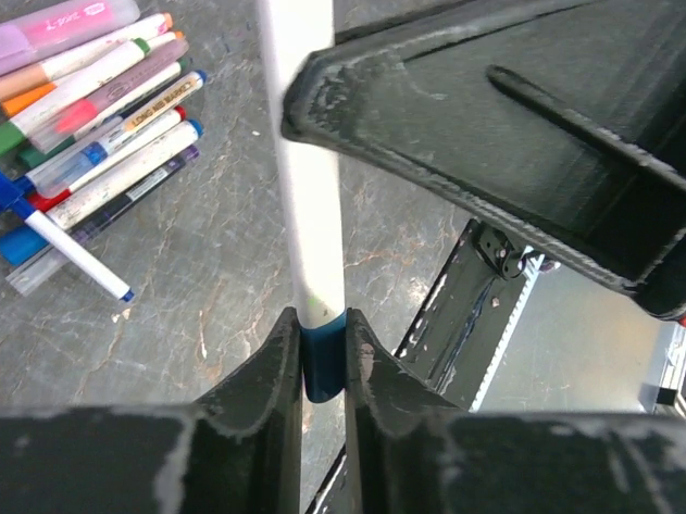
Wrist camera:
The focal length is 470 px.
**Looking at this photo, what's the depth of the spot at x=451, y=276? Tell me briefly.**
I'd say 485 mm.

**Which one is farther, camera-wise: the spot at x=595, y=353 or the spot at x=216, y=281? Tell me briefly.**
The more distant is the spot at x=595, y=353.

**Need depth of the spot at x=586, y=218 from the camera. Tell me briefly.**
About 104 mm from the camera.

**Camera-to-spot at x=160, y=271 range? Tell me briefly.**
312 mm or so.

